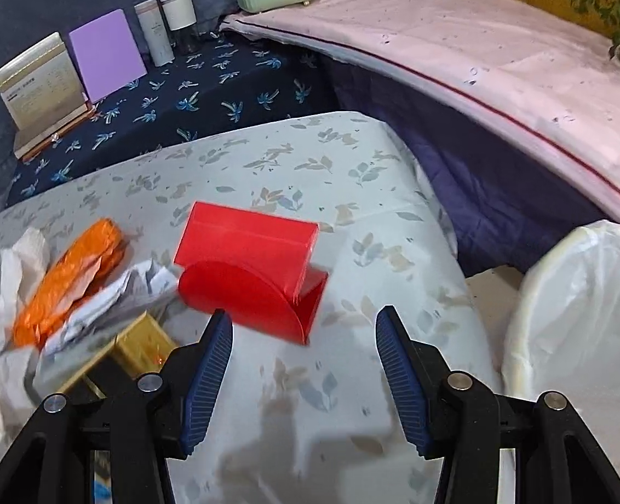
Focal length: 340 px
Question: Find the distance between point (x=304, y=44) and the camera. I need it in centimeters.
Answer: Looks like 50.7 centimeters.

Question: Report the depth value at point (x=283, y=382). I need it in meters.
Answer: Roughly 0.184 meters from the viewpoint.

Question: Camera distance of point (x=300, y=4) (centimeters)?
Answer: Estimated at 67.9 centimeters.

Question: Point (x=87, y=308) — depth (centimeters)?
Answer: 16.8 centimeters from the camera.

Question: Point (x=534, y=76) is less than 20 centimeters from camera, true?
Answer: No

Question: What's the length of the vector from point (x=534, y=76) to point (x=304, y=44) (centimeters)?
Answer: Just about 37.9 centimeters.

